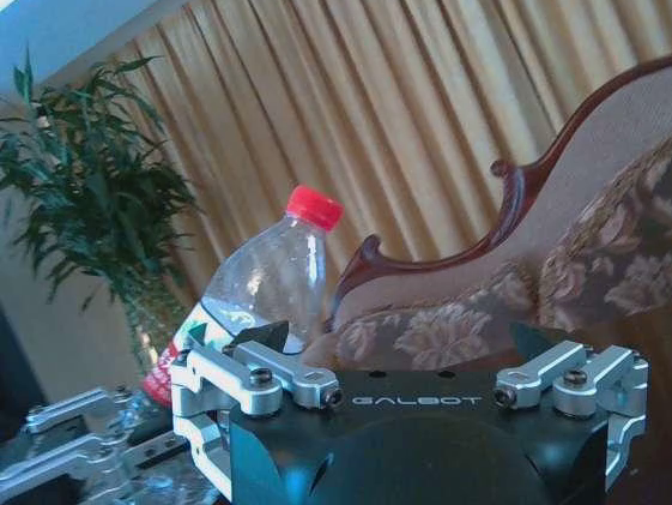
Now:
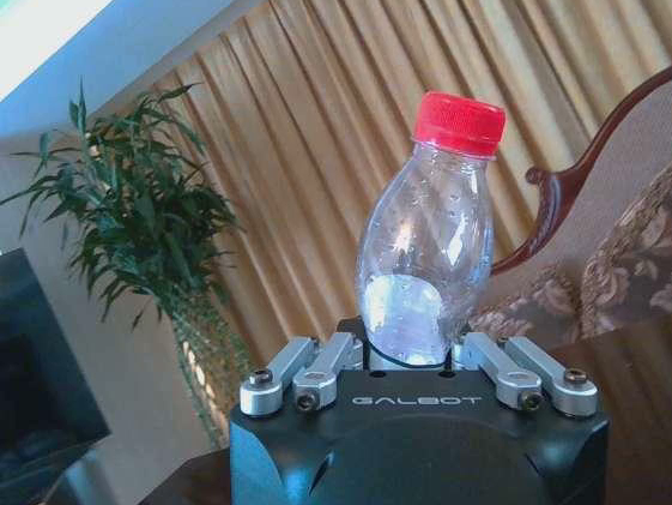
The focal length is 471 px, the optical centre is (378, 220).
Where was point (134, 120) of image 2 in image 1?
[87, 92]
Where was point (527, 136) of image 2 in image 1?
[495, 128]
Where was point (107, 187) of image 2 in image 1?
[56, 162]
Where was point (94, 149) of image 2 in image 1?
[42, 120]
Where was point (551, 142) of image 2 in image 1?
[518, 135]
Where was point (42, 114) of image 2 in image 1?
out of view
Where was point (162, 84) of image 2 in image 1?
[119, 55]
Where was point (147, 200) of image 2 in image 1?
[100, 178]
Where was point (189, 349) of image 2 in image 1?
[143, 333]
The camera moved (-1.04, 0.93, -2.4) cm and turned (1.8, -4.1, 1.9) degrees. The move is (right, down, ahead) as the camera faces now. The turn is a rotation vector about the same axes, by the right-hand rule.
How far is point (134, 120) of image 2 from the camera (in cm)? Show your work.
In image 1: (87, 92)
Lens distortion: small
With the camera's turn undone = (87, 92) rotated by (-1.8, 4.1, -1.9) degrees = (130, 121)
Parallax in x = 130 - 134 = -4 px, too small to triangulate
Depth ≈ 202.1 cm
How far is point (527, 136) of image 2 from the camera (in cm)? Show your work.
In image 1: (495, 128)
Lens distortion: small
With the camera's turn undone = (495, 128) rotated by (-1.8, 4.1, -1.9) degrees = (528, 137)
Parallax in x = 528 - 527 = 1 px, too small to triangulate
Depth ≈ 210.6 cm
